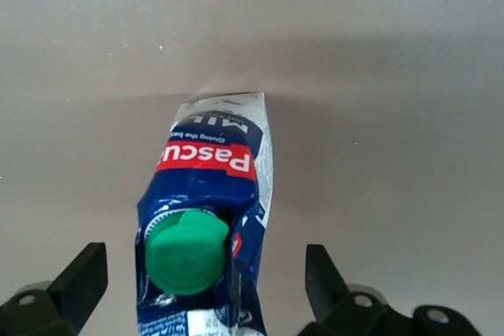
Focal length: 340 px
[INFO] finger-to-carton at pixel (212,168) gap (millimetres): 56
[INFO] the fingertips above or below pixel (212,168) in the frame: below
